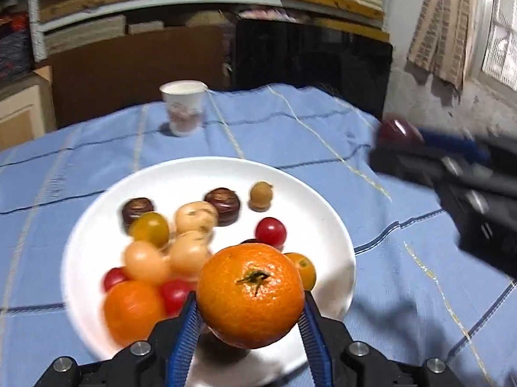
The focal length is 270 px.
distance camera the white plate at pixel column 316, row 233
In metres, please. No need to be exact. About 0.26 metres.
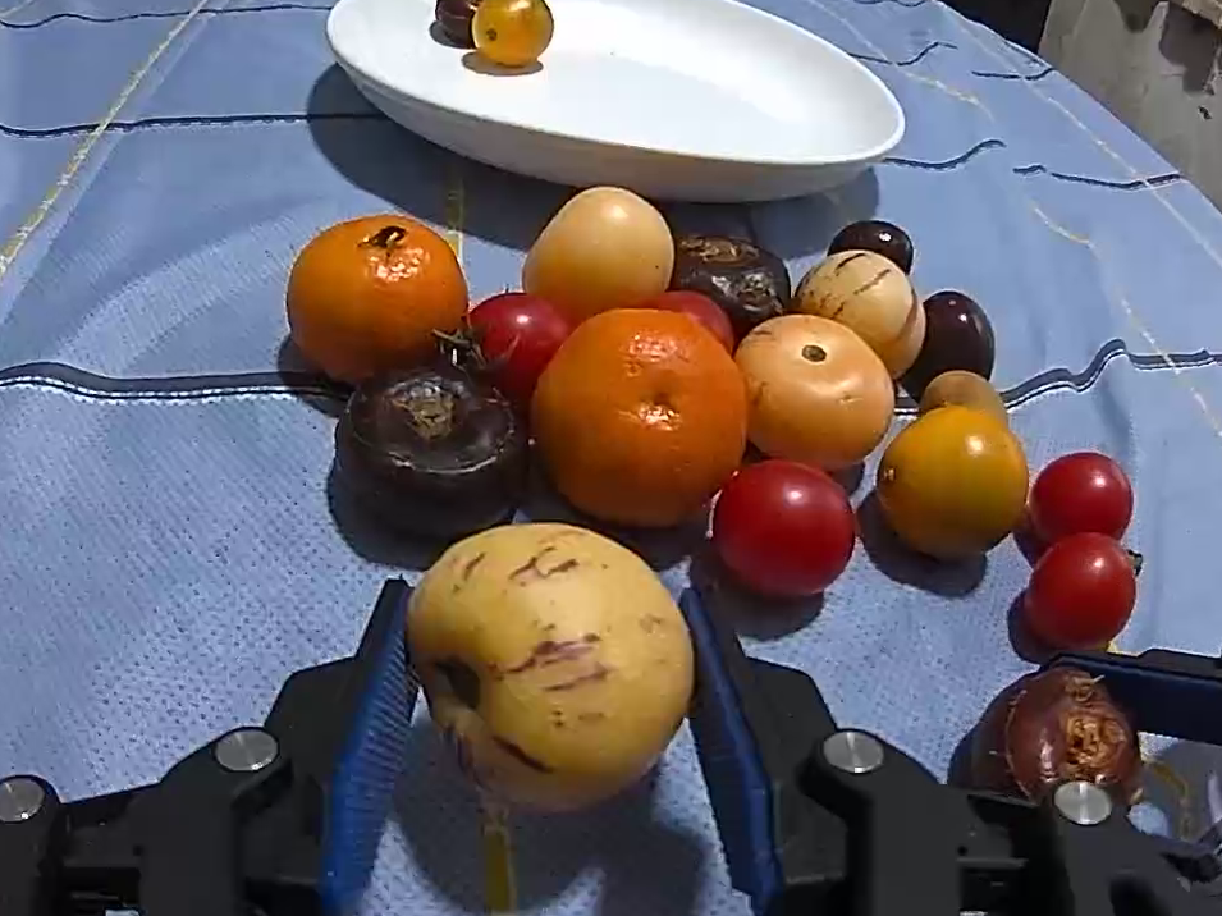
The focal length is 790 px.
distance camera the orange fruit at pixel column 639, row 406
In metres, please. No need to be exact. About 0.16 metres.
